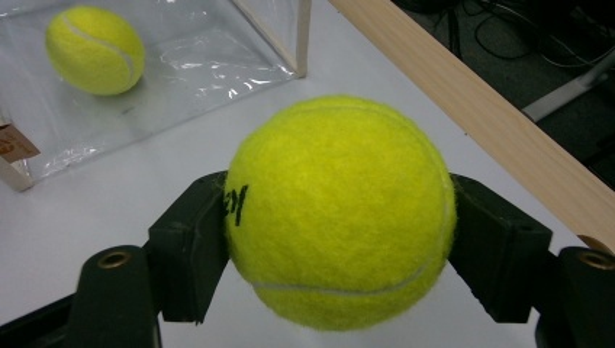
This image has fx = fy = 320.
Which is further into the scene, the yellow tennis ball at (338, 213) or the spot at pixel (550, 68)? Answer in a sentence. Between the yellow tennis ball at (338, 213) and the spot at pixel (550, 68), the object deeper in the scene is the spot at pixel (550, 68).
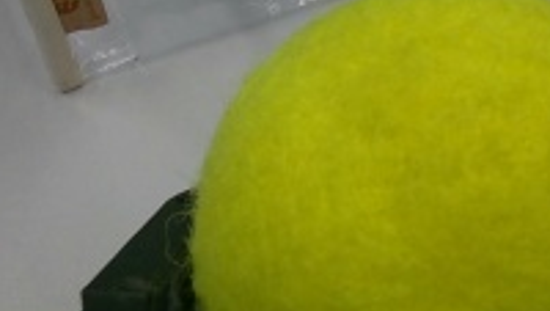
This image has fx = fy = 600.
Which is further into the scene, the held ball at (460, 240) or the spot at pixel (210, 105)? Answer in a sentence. Between the held ball at (460, 240) and the spot at pixel (210, 105), the object deeper in the scene is the spot at pixel (210, 105).
